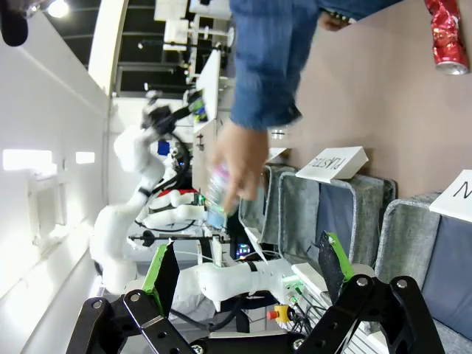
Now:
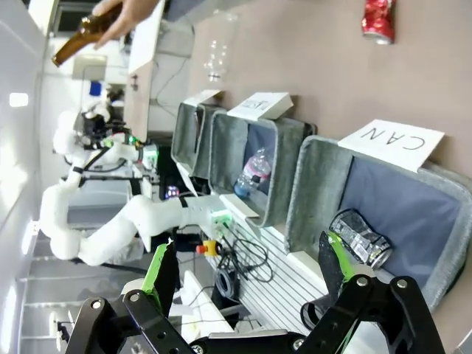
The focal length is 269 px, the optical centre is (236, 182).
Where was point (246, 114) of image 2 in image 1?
[317, 175]
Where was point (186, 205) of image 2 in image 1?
[255, 269]
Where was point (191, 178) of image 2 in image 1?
[260, 244]
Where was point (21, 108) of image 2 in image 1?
[88, 165]
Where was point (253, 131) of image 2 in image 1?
[325, 191]
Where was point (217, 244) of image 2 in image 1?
[289, 309]
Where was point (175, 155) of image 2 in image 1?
[243, 218]
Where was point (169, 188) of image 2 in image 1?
[241, 246]
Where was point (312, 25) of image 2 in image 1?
[376, 65]
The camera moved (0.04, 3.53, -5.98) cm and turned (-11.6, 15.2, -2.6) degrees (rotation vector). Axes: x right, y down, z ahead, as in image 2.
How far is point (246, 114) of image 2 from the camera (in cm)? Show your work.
In image 1: (317, 175)
Lens distortion: small
With the camera's turn undone = (317, 175) rotated by (11.6, -15.2, 2.6) degrees = (246, 123)
Parallax in y = 123 − 114 = 9 px, too small to triangulate
Depth by eye ≈ 55.9 cm
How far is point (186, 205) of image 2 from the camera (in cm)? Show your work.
In image 1: (255, 269)
Lens distortion: small
With the camera's turn undone = (255, 269) rotated by (11.6, -15.2, 2.6) degrees = (181, 212)
Parallax in y = 212 − 205 = 7 px, too small to triangulate
Depth by eye ≈ 102.4 cm
